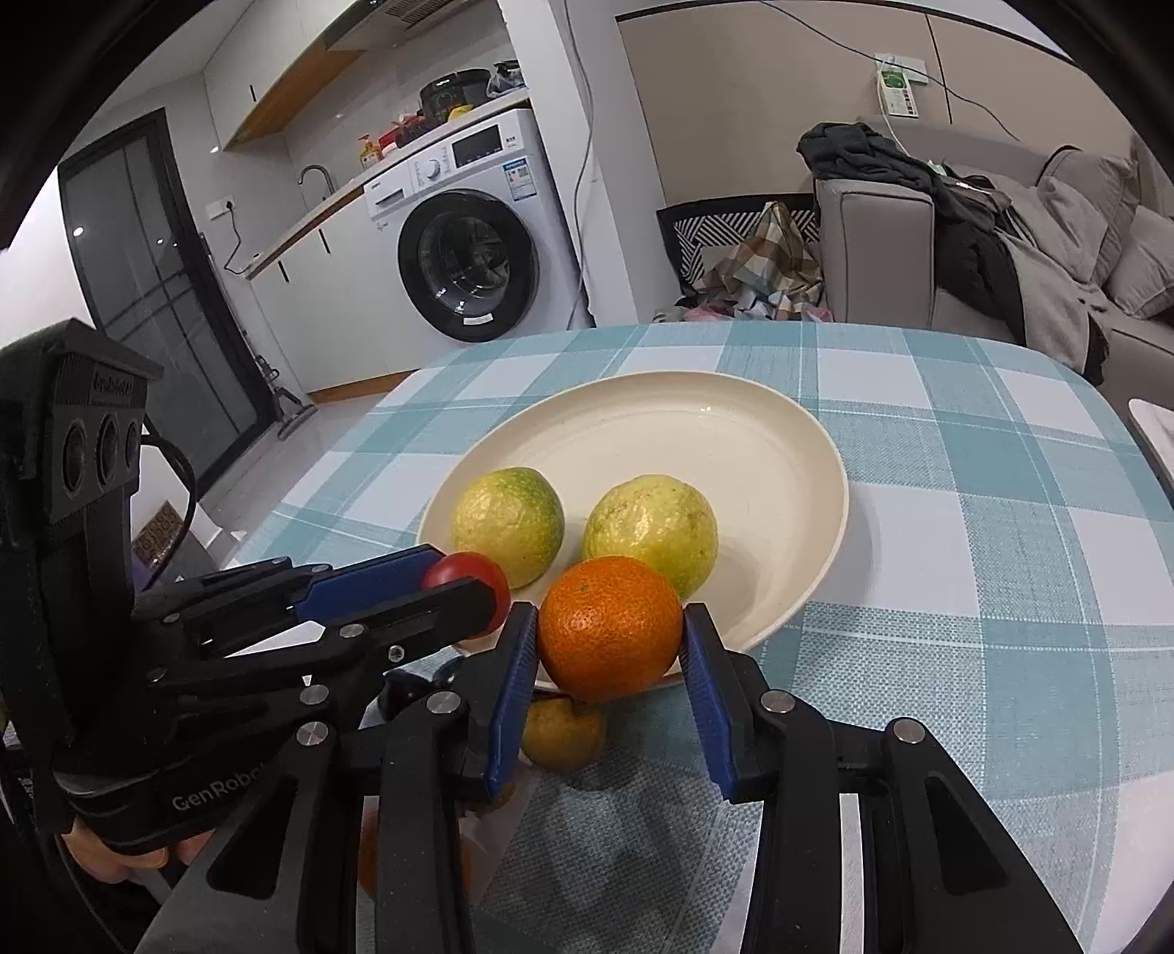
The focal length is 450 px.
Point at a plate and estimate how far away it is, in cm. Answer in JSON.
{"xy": [768, 468], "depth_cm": 20.8}
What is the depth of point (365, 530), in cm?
26.9
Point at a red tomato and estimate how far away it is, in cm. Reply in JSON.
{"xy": [458, 564], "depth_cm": 14.8}
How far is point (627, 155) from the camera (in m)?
0.987
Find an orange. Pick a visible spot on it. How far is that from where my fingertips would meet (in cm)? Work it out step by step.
Where the fingertips would meet: at (611, 632), depth ≈ 12.9 cm
Orange: at (609, 617), depth ≈ 10.4 cm
Ahead = object depth - fingertip depth = 10.4 - 12.9 = -2.5 cm
Right of the fingertips ≈ -0.1 cm
Down from the fingertips ≈ -1.1 cm
Straight-line distance = √(ahead² + right² + down²) = √((-2.5)² + (-0.1)² + (-1.1)²) = 2.7 cm
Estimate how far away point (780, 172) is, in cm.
107.2
